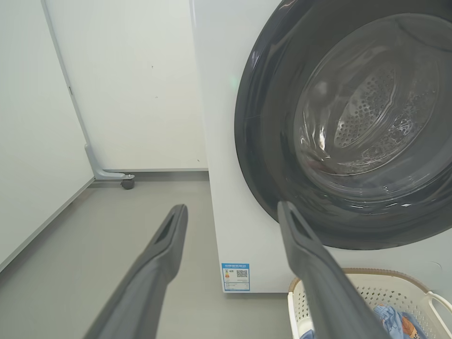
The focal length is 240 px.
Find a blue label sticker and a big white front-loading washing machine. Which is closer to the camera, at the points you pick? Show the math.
Blue label sticker: pixel (236, 270), depth ≈ 55.0 cm
Big white front-loading washing machine: pixel (367, 92), depth ≈ 38.9 cm
Depths: 38.9 < 55.0
Closer to the camera: big white front-loading washing machine
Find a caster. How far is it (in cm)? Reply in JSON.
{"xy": [126, 182], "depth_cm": 106.9}
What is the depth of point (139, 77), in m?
0.852
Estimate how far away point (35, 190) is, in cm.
75.4
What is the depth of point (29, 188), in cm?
73.0
